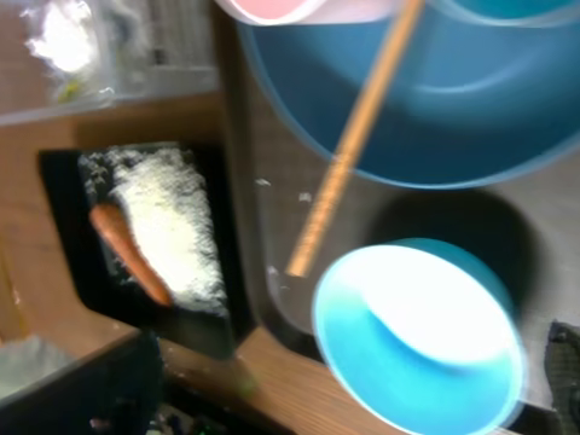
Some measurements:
1. How much more must the gripper move forward for its fingers to be level with the bowl at [415, 332]?
13.6 centimetres
2. Is the bowl at [415, 332] right of the gripper or left of it?
right
